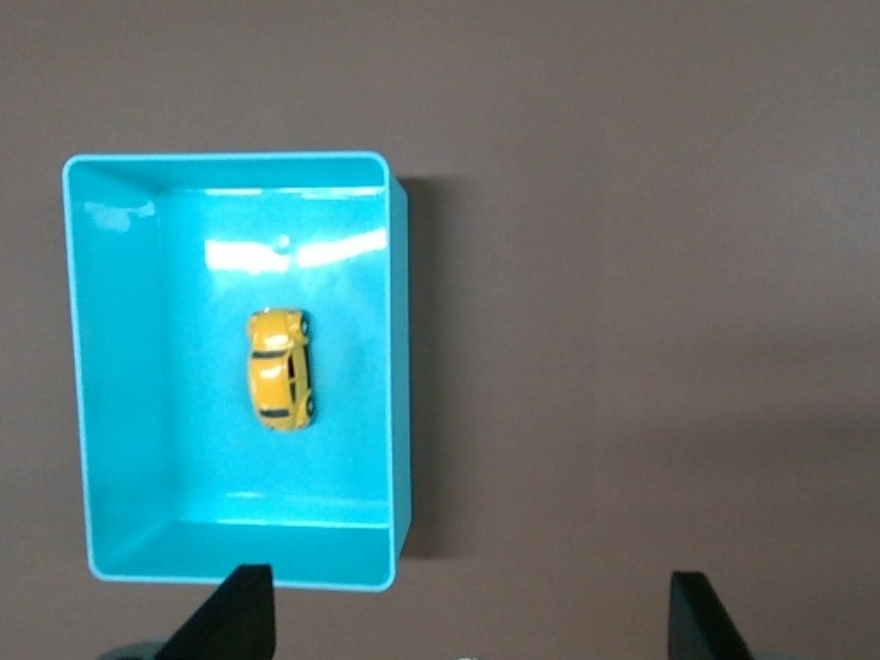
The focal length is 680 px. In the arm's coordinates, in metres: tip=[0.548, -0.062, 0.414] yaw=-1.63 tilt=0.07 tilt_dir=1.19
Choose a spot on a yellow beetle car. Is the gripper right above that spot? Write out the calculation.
Yellow beetle car: at (280, 389)
Going straight down, the gripper lands at: (535, 394)
Gap right in the picture ≈ -0.211 m
Gap up in the picture ≈ 0.010 m
Picture right, in the arm's axes = (cos(yaw), sin(yaw)) = (cos(-1.63), sin(-1.63)) = (-0.059, -0.998)
Picture up, in the arm's axes = (-sin(yaw), cos(yaw)) = (0.998, -0.059)
Move = gap right * picture right + gap up * picture up = -0.211 * (-0.059, -0.998) + 0.010 * (0.998, -0.059) = (0.022, 0.210) m
Goal = tip + move = (0.548, -0.062) + (0.022, 0.210) = (0.570, 0.148) m
Length of the move = sqrt(0.022^2 + 0.210^2) = 0.211 m
Lined up (within 0.02 m)? 0.211 >= 0.02, so no
